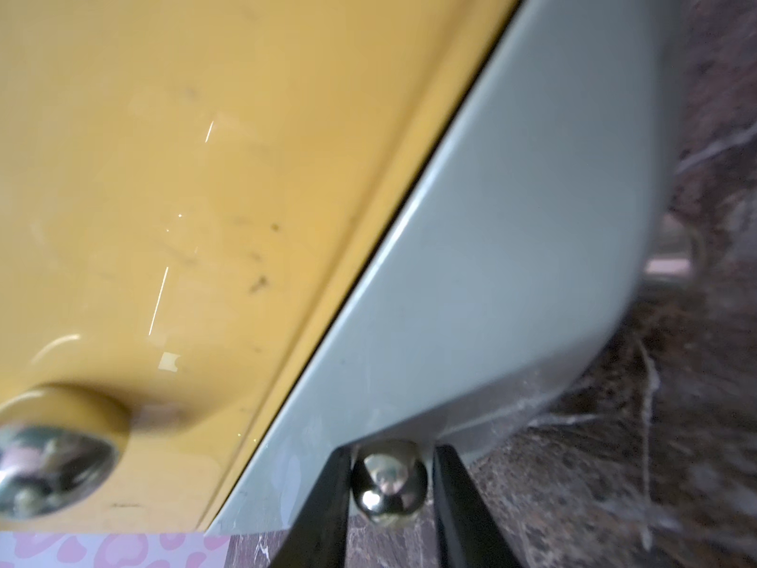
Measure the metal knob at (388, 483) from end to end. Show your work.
Physical span: about 2.0 cm
Edge pixels: (350, 483), (427, 483)
Span in the image = 427 - 350 = 77 px
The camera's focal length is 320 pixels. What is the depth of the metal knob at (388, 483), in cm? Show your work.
Depth = focal length * physical span / span in the image = 320 * 2.0 / 77 = 8.3 cm
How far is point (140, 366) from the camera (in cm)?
6.6
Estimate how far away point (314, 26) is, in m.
0.04
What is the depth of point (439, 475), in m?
0.08
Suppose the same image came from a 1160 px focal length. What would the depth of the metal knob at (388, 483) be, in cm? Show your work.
Depth = focal length * physical span / span in the image = 1160 * 2.0 / 77 = 30.1 cm
